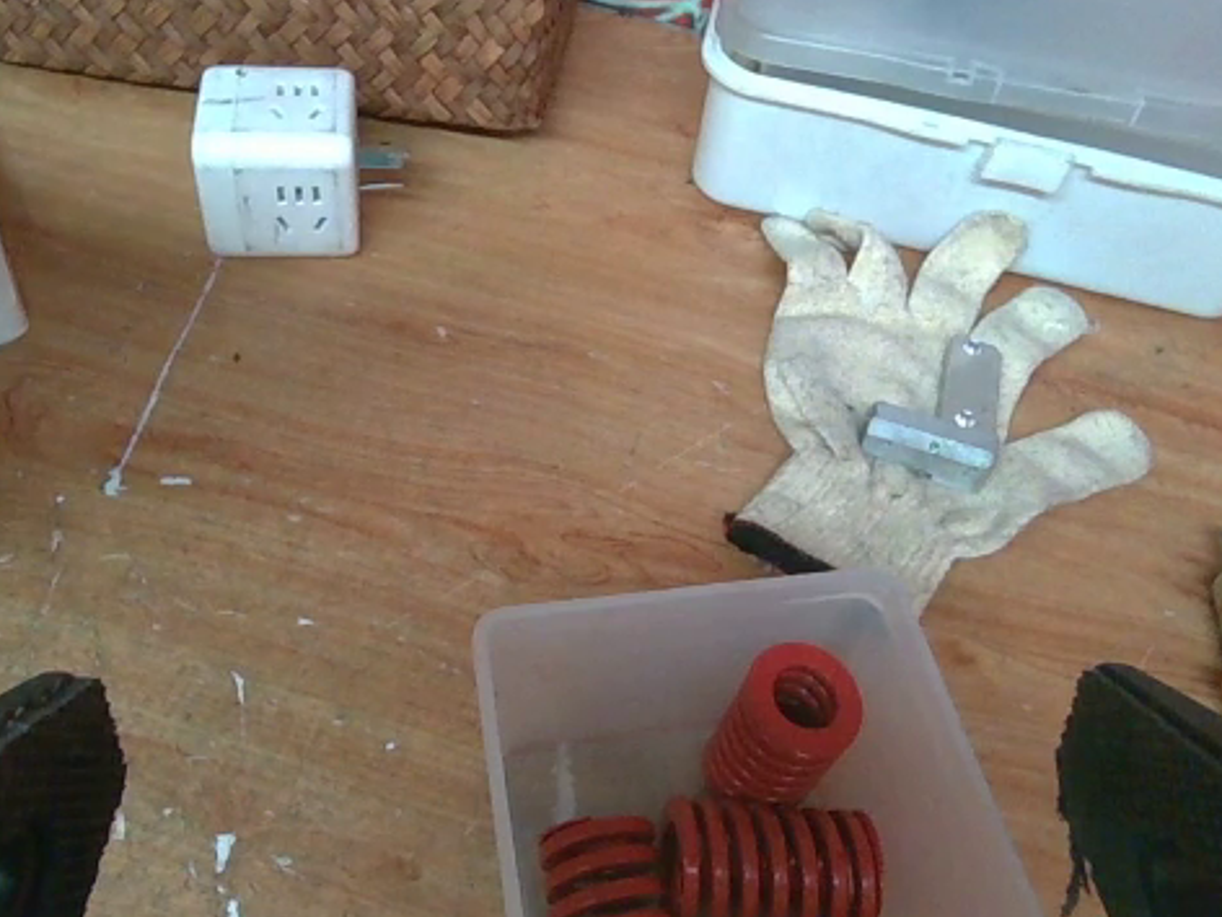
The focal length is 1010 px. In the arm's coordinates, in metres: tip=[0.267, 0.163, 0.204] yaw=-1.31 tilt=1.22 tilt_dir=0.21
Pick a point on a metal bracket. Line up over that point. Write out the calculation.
Metal bracket: at (954, 446)
Where the gripper would land: below the image
Offset right in the image ~ 0.150 m
Offset up in the image ~ 0.181 m
Image right, in the arm's axes = (cos(yaw), sin(yaw)) = (cos(-1.31), sin(-1.31)) = (0.258, -0.966)
Image up, in the arm's axes = (-sin(yaw), cos(yaw)) = (0.966, 0.258)
Move = offset right * image right + offset up * image up = 0.150 * (0.258, -0.966) + 0.181 * (0.966, 0.258) = (0.214, -0.098) m
Target = tip + move = (0.267, 0.163) + (0.214, -0.098) = (0.481, 0.065) m
Length of the move = sqrt(0.214**2 + (-0.098)**2) = 0.235 m
Already lined up (within 0.02 m)? 0.235 >= 0.02, so no
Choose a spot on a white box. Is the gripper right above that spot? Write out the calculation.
White box: at (607, 692)
Where the gripper would land: below the image
Offset right in the image ~ 0.025 m
Offset up in the image ~ 0.078 m
Image right, in the arm's axes = (cos(yaw), sin(yaw)) = (cos(-1.31), sin(-1.31)) = (0.258, -0.966)
Image up, in the arm's axes = (-sin(yaw), cos(yaw)) = (0.966, 0.258)
Move = offset right * image right + offset up * image up = 0.025 * (0.258, -0.966) + 0.078 * (0.966, 0.258) = (0.082, -0.004) m
Target = tip + move = (0.267, 0.163) + (0.082, -0.004) = (0.349, 0.159) m
Length of the move = sqrt(0.082**2 + (-0.004)**2) = 0.082 m
Lined up (within 0.02 m)? 0.082 >= 0.02, so no
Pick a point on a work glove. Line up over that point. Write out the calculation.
Work glove: at (860, 338)
Where the gripper would land: below the image
Offset right in the image ~ 0.131 m
Offset up in the image ~ 0.244 m
Image right, in the arm's axes = (cos(yaw), sin(yaw)) = (cos(-1.31), sin(-1.31)) = (0.258, -0.966)
Image up, in the arm's axes = (-sin(yaw), cos(yaw)) = (0.966, 0.258)
Move = offset right * image right + offset up * image up = 0.131 * (0.258, -0.966) + 0.244 * (0.966, 0.258) = (0.270, -0.064) m
Target = tip + move = (0.267, 0.163) + (0.270, -0.064) = (0.537, 0.099) m
Length of the move = sqrt(0.270**2 + (-0.064)**2) = 0.277 m
Already lined up (within 0.02 m)? 0.277 >= 0.02, so no
